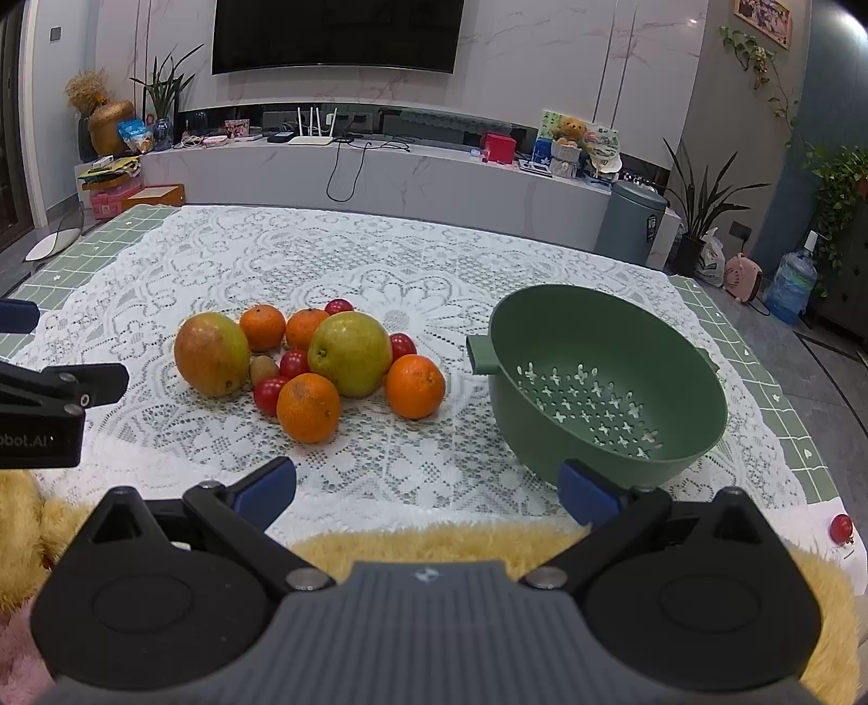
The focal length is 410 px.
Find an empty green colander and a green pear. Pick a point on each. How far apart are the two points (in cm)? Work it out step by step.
Empty green colander: at (605, 380), depth ≈ 36.5 cm
Green pear: at (350, 353), depth ≈ 28.6 cm
Gap in the image plane ≈ 22.7 cm
Depth gap = 36.5 - 28.6 = 7.9 cm
Straight-line distance = √(gap in the image plane² + depth gap²) = √(22.7² + 7.9²) = 24.0 cm
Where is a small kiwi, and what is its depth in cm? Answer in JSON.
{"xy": [263, 370], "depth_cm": 30.3}
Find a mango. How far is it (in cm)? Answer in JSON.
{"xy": [212, 354], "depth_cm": 27.1}
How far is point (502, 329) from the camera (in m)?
0.31
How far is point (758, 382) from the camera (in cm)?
42.2
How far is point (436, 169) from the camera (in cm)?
162.0
